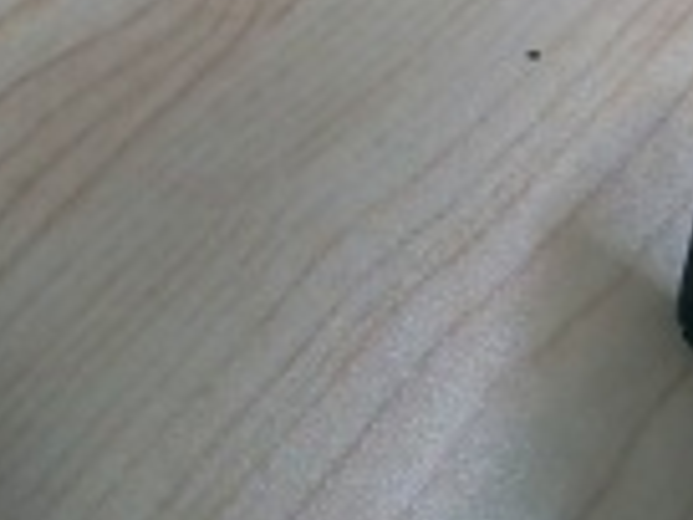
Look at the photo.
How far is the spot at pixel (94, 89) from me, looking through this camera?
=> 10.6 cm
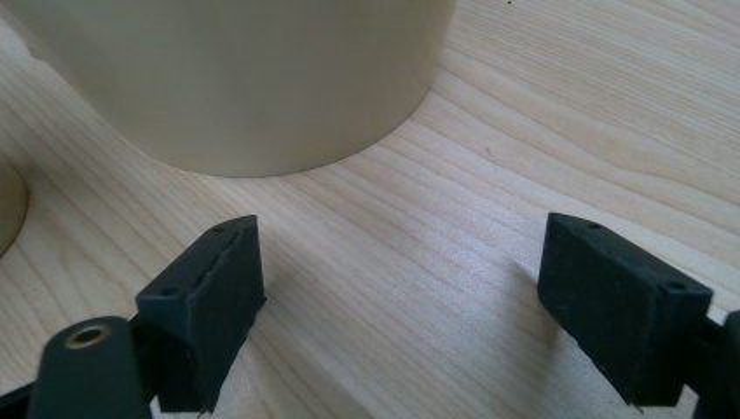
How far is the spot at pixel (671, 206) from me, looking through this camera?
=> 11.5 cm
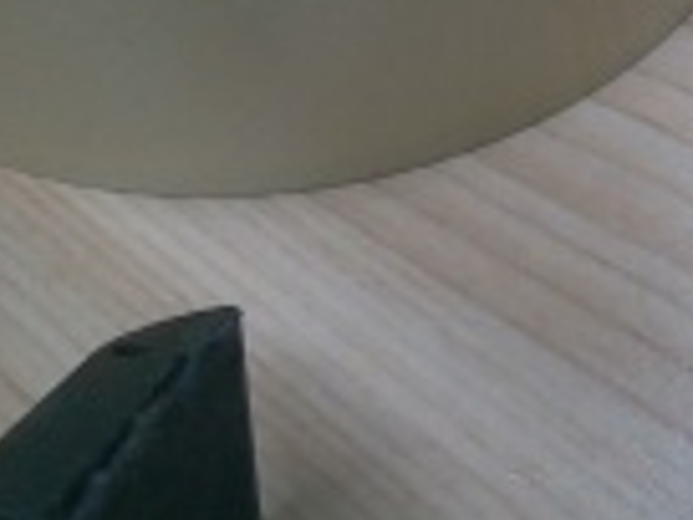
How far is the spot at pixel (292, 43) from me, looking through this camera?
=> 10.3 cm
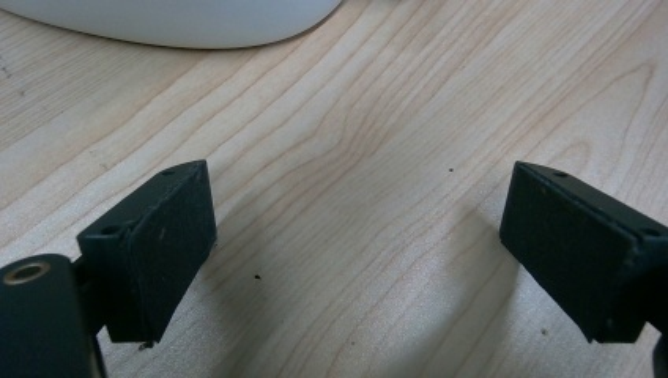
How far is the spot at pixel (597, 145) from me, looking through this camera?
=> 11.4 cm
